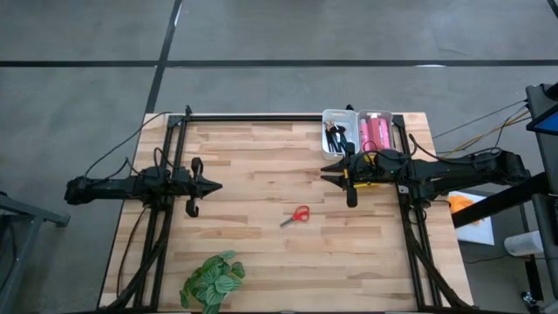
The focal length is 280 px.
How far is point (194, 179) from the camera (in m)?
0.883
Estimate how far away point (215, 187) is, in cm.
87.5
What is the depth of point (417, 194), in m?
0.896
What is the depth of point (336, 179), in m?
0.798
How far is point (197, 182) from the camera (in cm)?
88.1
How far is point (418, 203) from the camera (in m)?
0.902
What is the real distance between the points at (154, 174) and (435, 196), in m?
0.864
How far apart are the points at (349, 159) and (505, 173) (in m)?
0.381
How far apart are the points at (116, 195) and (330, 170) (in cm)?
69.9
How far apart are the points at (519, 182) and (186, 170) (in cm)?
90.2
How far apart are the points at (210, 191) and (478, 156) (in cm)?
75.7
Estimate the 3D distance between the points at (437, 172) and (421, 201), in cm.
19.4
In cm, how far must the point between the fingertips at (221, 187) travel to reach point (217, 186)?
1.3
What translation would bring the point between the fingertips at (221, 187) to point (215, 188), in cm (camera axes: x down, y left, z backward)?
0.5, 1.5, 0.9
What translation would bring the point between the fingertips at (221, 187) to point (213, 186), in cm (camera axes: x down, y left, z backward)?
-0.4, 2.3, 1.0
